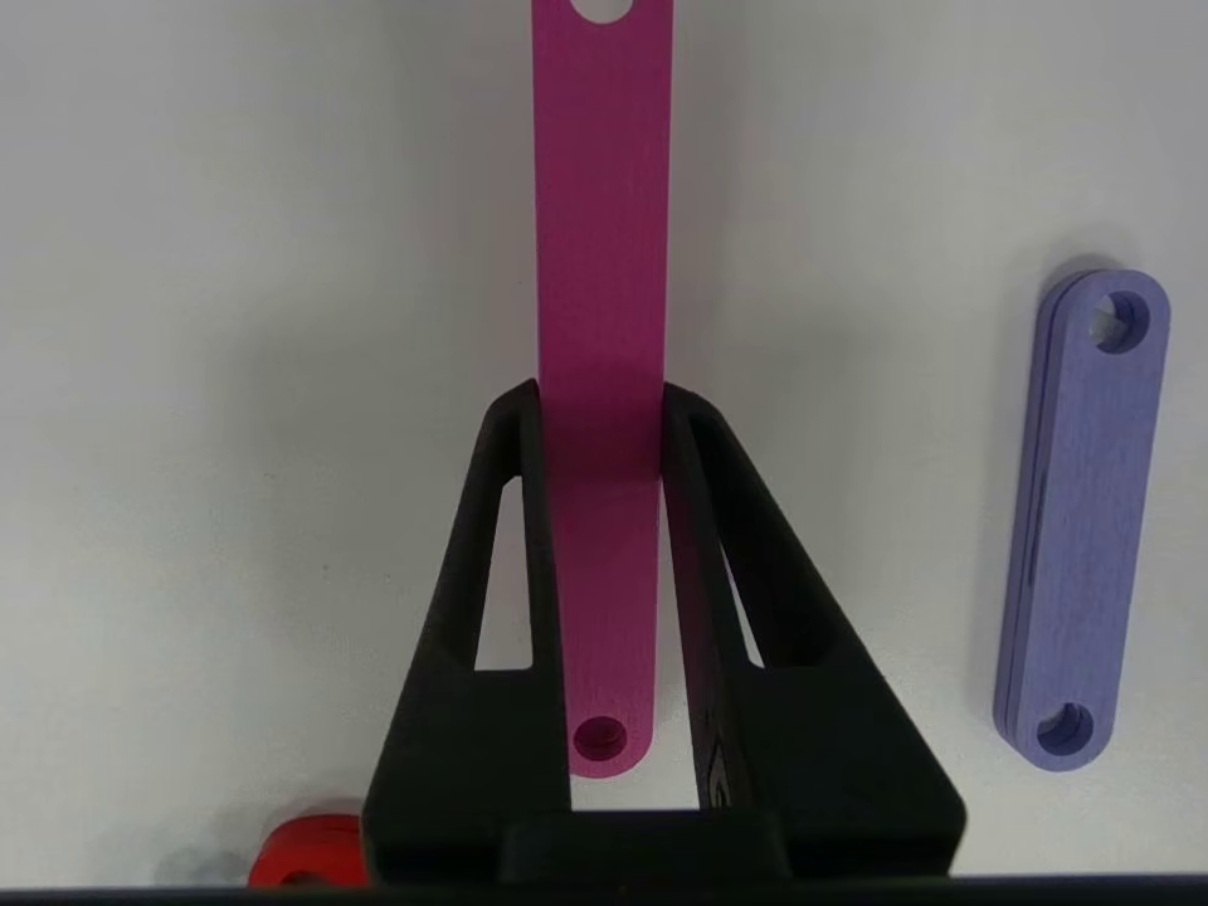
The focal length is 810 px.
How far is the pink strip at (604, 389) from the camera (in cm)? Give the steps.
Physical size ≈ 1.7 cm
Edge pixels: (539, 389), (663, 389)
Apparent size = 663 - 539 = 124 px
Depth = focal length × physical size / apparent size = 810 × 1.7 / 124 = 11.1 cm
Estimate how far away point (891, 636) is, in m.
0.147
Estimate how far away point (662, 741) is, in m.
0.148
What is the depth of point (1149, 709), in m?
0.151
